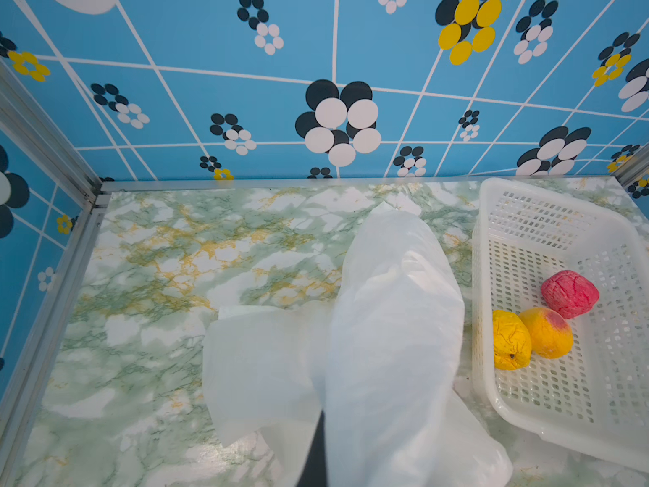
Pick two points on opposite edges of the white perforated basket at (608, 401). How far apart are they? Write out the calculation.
Real size: about 36.1 cm
Edge pixels: (595, 204), (595, 456)
Size in the image = 456 - 204 = 252 px
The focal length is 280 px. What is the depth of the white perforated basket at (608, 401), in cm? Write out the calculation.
Depth = focal length * real size / size in the image = 280 * 36.1 / 252 = 40.1 cm
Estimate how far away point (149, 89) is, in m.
0.413
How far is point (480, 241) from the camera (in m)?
0.423
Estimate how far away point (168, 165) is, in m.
0.525
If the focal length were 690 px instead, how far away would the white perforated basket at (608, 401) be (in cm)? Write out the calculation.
Depth = focal length * real size / size in the image = 690 * 36.1 / 252 = 98.8 cm
